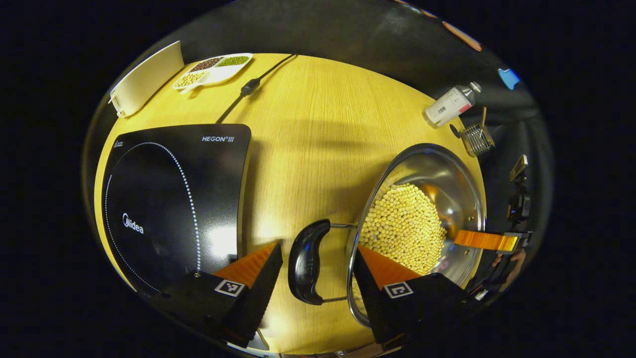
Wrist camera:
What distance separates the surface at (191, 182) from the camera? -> Maybe 0.110 m.
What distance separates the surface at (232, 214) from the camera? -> Maybe 0.115 m.
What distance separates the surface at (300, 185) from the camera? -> Maybe 0.180 m.
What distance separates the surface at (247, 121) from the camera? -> Maybe 0.187 m.
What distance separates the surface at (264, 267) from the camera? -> Maybe 0.097 m.
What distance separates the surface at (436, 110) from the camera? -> Maybe 0.238 m.
